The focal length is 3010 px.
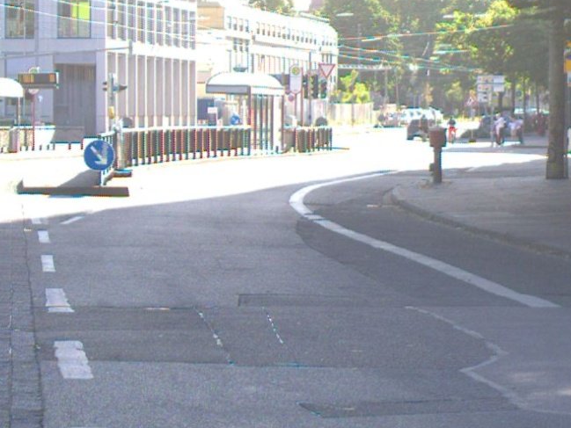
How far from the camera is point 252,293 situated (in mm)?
25688

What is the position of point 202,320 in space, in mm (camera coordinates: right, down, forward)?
(-603, 769, 22009)

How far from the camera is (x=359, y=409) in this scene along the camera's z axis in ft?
51.7

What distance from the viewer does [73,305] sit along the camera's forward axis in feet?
77.1

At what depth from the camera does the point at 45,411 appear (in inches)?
592

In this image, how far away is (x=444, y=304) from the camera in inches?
972

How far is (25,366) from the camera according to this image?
696 inches

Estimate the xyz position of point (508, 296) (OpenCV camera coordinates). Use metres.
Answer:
(1.92, 0.71, 25.97)

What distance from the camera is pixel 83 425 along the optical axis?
47.7ft

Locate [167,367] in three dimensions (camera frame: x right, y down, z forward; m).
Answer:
(-0.70, 0.91, 17.90)

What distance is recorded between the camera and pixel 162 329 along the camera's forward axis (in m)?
21.1

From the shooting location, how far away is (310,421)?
1498 centimetres
